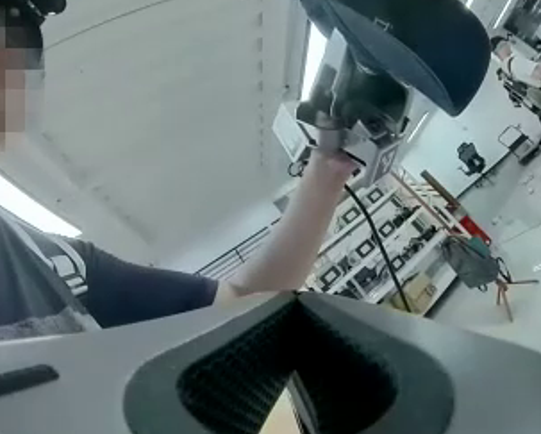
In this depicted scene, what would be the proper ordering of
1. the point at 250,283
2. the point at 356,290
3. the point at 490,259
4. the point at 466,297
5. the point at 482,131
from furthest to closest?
the point at 482,131, the point at 356,290, the point at 466,297, the point at 490,259, the point at 250,283

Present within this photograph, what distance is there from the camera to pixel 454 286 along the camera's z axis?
2.802m

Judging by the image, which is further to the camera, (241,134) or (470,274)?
(241,134)

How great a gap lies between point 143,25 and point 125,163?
123.9 cm

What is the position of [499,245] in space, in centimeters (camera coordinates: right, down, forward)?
(266.5, 44.6, 259.3)

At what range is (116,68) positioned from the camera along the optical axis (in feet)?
4.950

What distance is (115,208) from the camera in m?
2.640

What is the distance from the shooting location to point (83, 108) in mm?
1591

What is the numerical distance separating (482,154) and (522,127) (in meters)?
1.074

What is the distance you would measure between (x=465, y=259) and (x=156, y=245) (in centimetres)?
364.2

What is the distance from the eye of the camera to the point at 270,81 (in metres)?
2.317

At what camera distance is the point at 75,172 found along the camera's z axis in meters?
1.963

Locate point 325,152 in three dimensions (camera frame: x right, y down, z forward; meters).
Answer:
(0.065, -0.076, 0.309)

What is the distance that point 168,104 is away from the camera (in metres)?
2.020

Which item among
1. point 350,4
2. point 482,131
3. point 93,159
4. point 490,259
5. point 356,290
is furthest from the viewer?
point 482,131

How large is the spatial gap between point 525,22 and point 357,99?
772.2 cm

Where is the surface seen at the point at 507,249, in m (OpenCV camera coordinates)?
(2.525, 0.454, 2.322)

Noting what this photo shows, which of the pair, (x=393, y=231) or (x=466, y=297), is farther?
(x=393, y=231)

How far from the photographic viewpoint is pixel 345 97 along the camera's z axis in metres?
0.270

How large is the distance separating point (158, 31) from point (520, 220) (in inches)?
163.33

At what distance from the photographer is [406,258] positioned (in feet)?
10.344

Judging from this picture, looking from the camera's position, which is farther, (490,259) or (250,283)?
(490,259)

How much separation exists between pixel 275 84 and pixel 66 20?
5.706 feet
